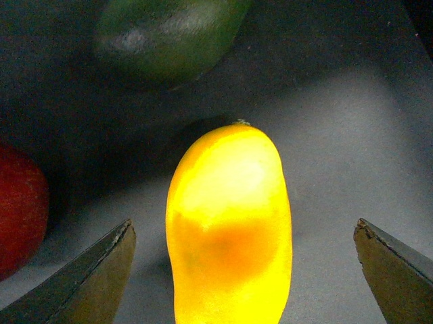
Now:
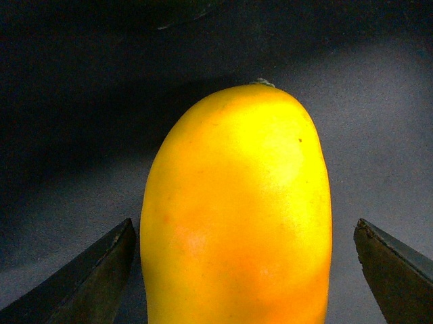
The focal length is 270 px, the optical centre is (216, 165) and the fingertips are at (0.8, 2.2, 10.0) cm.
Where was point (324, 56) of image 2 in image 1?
[293, 92]
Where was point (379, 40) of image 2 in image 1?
[336, 74]
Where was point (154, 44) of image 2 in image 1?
[168, 99]
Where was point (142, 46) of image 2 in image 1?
[159, 101]
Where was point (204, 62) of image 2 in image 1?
[204, 106]
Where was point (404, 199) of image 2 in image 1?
[367, 196]
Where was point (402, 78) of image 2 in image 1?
[358, 102]
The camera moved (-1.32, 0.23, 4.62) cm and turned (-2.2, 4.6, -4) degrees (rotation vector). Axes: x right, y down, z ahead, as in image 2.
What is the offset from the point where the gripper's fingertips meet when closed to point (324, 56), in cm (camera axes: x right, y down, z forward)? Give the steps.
Same point in image 1: (293, 92)
Lens distortion: small
Without the rotation = (293, 92) rotated by (2.2, -4.6, 4) degrees = (276, 87)
Parallax in x = 276 − 324 = -48 px
Pixels from centre = 276 − 216 = 60 px
Depth = (focal length × move right − pixels from centre × move ahead) / parallax = (270 × (-1.32) − 60 × 4.62) / (-48) = (-356.4 − 277.2) / (-48) = -633.6 / (-48) = 13.2 cm
Right of the camera = (x − centre x) × depth / focal length = (324 − 216) × 13.2 / 270 = 5.3 cm
Down from the camera = (y − centre y) × depth / focal length = (56 − 165) × 13.2 / 270 = -5.3 cm
Offset = (right, down, depth) − fingertips = (5.3, -5.3, 13.2) − (0.8, 2.2, 10.0) = (4.5, -7.5, 3.2) cm
Between the fingers? no
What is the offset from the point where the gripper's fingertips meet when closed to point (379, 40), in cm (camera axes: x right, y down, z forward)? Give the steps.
Same point in image 1: (336, 74)
Lens distortion: small
Without the rotation = (336, 74) rotated by (2.2, -4.6, 4) degrees = (318, 73)
Parallax in x = 318 − 379 = -61 px
Pixels from centre = 318 − 216 = 102 px
Depth = (focal length × move right − pixels from centre × move ahead) / parallax = (270 × (-1.32) − 102 × 4.62) / (-61) = (-356.4 − 471.24) / (-61) = -827.64 / (-61) = 13.6 cm
Right of the camera = (x − centre x) × depth / focal length = (379 − 216) × 13.6 / 270 = 8.2 cm
Down from the camera = (y − centre y) × depth / focal length = (40 − 165) × 13.6 / 270 = -6.3 cm
Offset = (right, down, depth) − fingertips = (8.2, -6.3, 13.6) − (0.8, 2.2, 10.0) = (7.4, -8.5, 3.6) cm
Between the fingers? no
